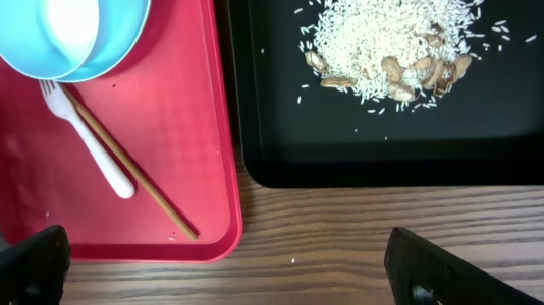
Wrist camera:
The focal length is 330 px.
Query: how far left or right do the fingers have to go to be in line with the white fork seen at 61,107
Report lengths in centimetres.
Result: For the white fork seen at 61,107: 17 centimetres left.
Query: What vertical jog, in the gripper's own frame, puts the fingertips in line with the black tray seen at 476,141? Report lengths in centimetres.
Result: The TCP, moving up or down in gripper coordinates to center on the black tray seen at 476,141, needs to go 6 centimetres down.
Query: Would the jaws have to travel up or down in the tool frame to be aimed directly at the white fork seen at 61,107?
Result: In the tool frame, the vertical direction toward the white fork seen at 61,107 is down.
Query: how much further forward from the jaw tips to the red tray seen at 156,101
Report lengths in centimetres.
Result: The red tray seen at 156,101: 23 centimetres.
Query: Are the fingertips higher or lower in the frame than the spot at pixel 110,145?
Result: The fingertips are lower in the frame.
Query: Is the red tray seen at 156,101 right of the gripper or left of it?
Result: Left!
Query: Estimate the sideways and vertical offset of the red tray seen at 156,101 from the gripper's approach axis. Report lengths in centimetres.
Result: Aligning the claw with the red tray seen at 156,101 in the tool frame takes 7 centimetres left and 5 centimetres down.
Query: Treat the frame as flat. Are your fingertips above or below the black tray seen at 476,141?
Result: The fingertips appear below the black tray seen at 476,141 in the frame.
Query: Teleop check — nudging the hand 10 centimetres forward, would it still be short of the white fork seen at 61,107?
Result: Yes.
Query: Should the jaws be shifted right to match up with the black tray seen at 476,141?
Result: Yes.
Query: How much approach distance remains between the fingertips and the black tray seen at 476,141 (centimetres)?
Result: 17 centimetres in the pointing direction.
